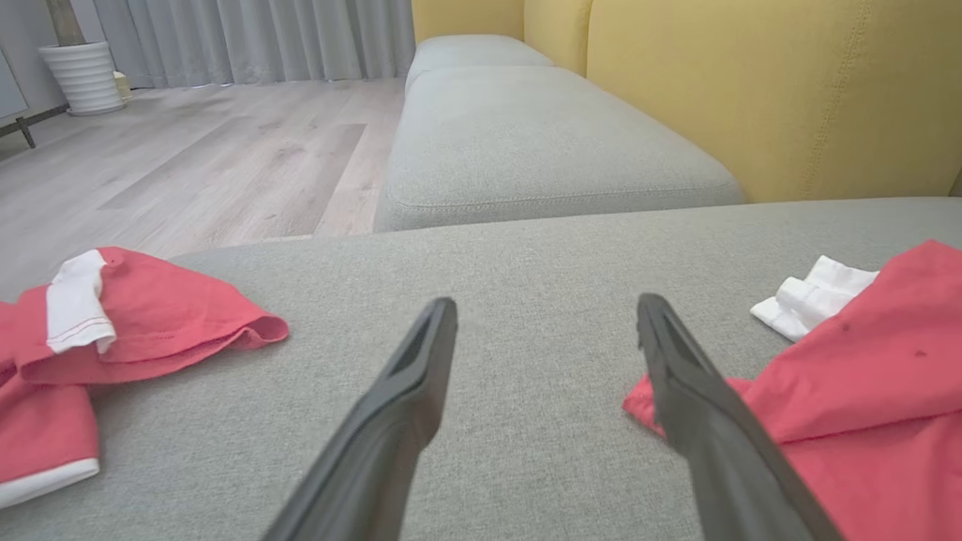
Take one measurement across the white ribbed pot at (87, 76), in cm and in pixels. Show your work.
Physical span ≈ 28.4 cm
Opposite edges: (59, 83), (113, 70)
Apparent span = √((113 - 59)² + (83 - 70)²) = 56 px
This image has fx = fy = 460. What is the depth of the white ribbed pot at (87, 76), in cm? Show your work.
Distance from the camera = focal length × physical span / apparent span = 460 × 28.4 / 56 = 233.3 cm
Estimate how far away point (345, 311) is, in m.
0.33
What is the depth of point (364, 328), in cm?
31.3
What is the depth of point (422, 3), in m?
2.55
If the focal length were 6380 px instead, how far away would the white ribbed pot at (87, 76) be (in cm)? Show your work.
Distance from the camera = focal length × physical span / apparent span = 6380 × 28.4 / 56 = 3235.6 cm
